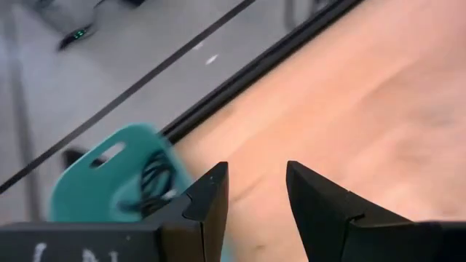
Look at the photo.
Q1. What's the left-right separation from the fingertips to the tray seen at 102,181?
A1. 0.177 m to the left

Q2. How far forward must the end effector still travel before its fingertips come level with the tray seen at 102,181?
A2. 0.159 m

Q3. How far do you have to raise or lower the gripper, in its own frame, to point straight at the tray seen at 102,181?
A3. 0.102 m down

